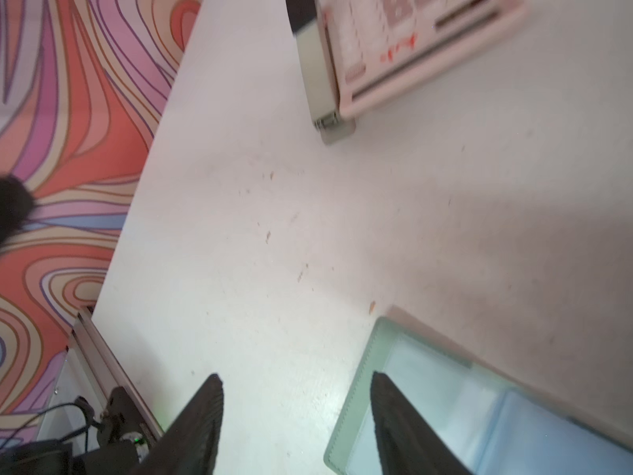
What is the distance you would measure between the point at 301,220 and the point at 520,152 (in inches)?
6.55

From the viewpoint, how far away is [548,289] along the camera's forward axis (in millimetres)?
162

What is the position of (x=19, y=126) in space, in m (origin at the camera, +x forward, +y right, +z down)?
(0.344, -0.430, -0.151)

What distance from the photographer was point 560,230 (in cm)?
16.5

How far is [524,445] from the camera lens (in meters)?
0.152

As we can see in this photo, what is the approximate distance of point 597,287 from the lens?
153 mm

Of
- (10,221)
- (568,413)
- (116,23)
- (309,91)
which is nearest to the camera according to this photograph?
(10,221)

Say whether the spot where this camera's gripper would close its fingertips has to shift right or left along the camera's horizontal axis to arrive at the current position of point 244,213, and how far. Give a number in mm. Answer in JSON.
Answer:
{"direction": "left", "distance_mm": 73}

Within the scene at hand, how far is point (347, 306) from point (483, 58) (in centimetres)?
19.9

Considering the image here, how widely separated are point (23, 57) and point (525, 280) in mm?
614

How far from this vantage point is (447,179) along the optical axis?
0.656ft

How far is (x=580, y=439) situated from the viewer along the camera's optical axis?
144 mm

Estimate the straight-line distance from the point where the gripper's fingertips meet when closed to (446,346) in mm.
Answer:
126

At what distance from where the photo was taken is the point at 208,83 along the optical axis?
15.48 inches

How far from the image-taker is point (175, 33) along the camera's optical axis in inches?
18.78

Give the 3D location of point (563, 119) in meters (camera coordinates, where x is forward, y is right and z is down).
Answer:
(0.176, 0.149, -0.067)

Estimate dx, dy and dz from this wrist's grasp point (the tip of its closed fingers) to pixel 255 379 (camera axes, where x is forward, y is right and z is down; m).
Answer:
(0.147, -0.047, 0.073)

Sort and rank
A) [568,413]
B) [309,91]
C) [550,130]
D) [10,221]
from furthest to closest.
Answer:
1. [309,91]
2. [550,130]
3. [568,413]
4. [10,221]

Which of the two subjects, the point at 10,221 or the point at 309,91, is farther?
the point at 309,91

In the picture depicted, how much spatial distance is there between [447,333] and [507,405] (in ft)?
0.141

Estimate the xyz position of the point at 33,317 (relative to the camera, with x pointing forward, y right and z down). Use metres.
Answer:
(0.401, -0.475, 0.125)

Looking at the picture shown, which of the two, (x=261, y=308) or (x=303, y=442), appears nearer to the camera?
(x=303, y=442)

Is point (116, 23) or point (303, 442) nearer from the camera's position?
point (303, 442)

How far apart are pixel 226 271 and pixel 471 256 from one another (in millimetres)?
228

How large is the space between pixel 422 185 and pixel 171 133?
1.317 ft

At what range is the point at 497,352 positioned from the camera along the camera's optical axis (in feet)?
0.545

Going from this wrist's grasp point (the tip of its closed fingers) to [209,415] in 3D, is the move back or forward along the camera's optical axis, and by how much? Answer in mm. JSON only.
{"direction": "back", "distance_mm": 18}
